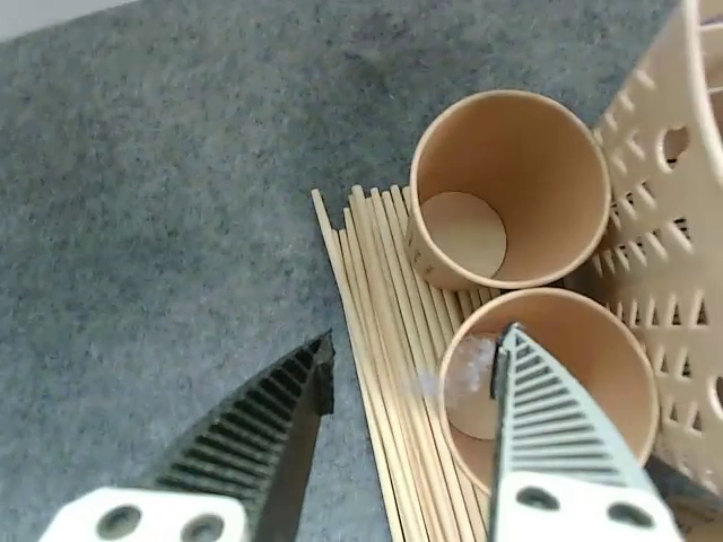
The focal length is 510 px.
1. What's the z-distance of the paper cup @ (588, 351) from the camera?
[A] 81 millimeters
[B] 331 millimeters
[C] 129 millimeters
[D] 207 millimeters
D
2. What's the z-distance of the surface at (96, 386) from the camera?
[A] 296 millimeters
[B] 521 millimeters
A
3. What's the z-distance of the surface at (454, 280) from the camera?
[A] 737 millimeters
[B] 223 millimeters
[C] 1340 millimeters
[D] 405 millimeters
B
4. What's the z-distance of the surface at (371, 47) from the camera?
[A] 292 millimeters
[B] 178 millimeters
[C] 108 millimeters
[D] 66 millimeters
A
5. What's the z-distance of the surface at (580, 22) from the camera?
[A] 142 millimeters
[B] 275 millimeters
B
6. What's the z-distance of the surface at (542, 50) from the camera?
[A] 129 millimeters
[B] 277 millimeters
B
